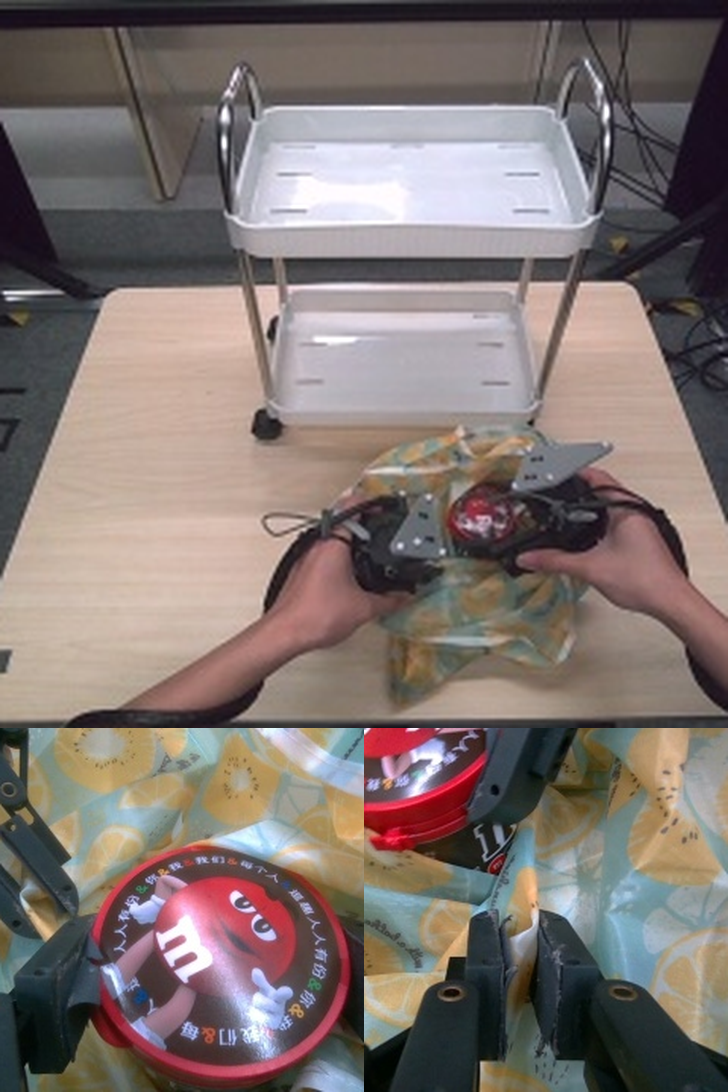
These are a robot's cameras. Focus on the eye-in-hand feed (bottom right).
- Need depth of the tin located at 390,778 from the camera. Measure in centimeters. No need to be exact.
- Its depth is about 8 centimeters.
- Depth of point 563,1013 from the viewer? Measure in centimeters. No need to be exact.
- It's roughly 7 centimeters from the lens.
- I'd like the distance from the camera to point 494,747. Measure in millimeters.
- Estimated at 78 millimeters.
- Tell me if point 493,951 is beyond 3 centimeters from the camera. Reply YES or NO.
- YES
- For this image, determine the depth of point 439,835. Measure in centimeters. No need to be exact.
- Around 8 centimeters.
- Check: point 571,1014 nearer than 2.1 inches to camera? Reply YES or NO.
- NO
